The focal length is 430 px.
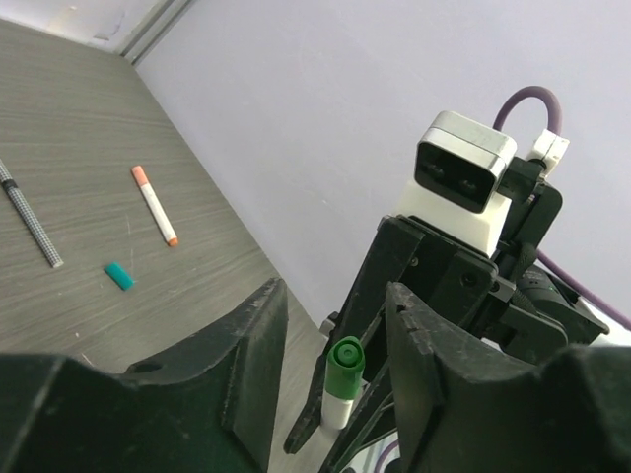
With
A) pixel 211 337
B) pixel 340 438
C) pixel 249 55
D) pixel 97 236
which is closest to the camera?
pixel 211 337

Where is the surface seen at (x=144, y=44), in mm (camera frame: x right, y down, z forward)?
(-297, -334, 758)

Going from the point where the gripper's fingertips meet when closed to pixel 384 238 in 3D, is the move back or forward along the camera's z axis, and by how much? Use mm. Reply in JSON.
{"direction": "forward", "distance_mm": 68}

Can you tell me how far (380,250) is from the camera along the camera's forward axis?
0.217 metres

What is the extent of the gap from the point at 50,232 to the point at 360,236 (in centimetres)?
43.0

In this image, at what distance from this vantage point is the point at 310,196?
2.357ft

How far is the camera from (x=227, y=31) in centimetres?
72.0

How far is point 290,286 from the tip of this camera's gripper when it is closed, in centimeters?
59.5

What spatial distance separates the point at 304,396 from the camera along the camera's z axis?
1.898 ft

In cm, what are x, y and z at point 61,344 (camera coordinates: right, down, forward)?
(-21.2, 9.0, 36.7)

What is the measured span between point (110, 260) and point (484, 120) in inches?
20.88

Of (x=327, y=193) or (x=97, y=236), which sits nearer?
(x=97, y=236)

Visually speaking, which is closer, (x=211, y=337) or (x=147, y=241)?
(x=211, y=337)

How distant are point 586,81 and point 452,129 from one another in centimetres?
51.1

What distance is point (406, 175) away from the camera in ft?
2.180

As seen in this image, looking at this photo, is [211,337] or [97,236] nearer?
[211,337]

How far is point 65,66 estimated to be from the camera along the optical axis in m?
0.600

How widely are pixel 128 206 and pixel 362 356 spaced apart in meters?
0.471

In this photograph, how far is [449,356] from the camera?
7.8cm

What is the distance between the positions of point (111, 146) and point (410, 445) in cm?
59.3

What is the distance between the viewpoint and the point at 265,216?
74.7 cm

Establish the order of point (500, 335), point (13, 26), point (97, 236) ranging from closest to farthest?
point (500, 335), point (97, 236), point (13, 26)

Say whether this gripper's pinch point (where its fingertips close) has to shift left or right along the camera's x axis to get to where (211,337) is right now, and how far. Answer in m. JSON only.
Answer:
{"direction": "left", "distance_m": 0.029}

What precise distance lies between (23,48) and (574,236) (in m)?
0.786

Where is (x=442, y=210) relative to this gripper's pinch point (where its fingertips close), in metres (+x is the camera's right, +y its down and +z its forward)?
(0.062, -0.033, 0.079)

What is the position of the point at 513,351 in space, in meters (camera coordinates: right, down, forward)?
(0.135, 0.078, 0.281)

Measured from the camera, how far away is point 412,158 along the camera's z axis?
2.159 feet
